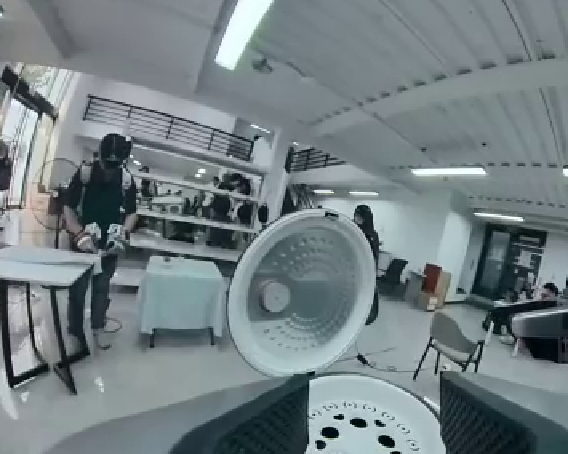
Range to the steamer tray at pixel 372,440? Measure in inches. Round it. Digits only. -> 10
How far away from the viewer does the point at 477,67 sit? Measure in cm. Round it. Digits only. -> 146
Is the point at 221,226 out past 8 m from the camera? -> Nope.
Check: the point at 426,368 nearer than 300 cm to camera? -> Yep.
